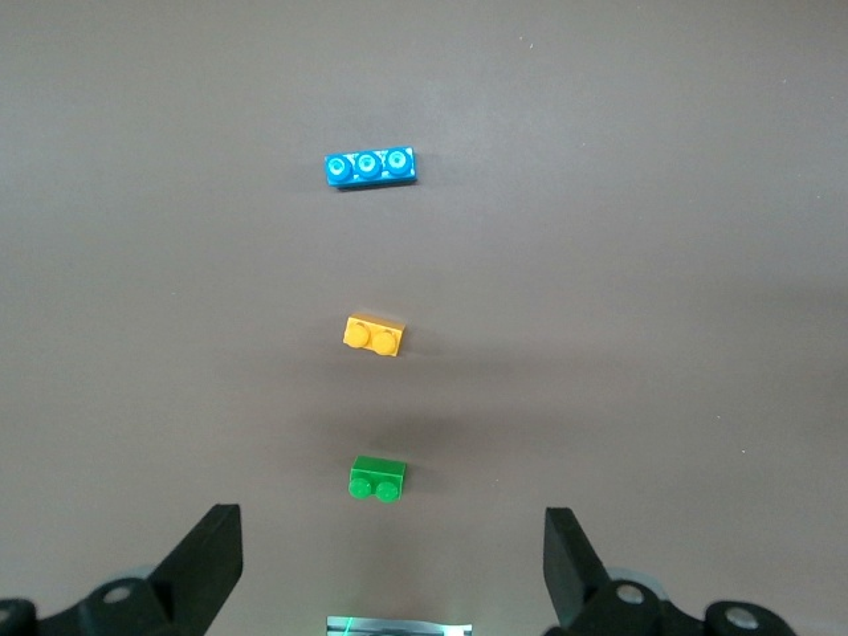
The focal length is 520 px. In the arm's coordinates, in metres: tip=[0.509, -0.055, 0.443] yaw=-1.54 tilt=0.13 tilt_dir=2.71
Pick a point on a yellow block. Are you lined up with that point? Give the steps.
Yellow block: pixel (375, 334)
Going straight down, the gripper lands at: (441, 298)
Offset right in the image: about -0.073 m
Offset up in the image: about -0.033 m
Image right, in the arm's axes = (cos(yaw), sin(yaw)) = (cos(-1.54), sin(-1.54)) = (0.031, -1.000)
Image up, in the arm's axes = (-sin(yaw), cos(yaw)) = (1.000, 0.031)
Move = offset right * image right + offset up * image up = -0.073 * (0.031, -1.000) + (-0.033) * (1.000, 0.031) = (-0.035, 0.072) m
Target = tip + move = (0.509, -0.055) + (-0.035, 0.072) = (0.474, 0.017) m
Distance to move = sqrt((-0.035)^2 + 0.072^2) = 0.080 m
Lined up (within 0.02 m)? 0.080 >= 0.02, so no
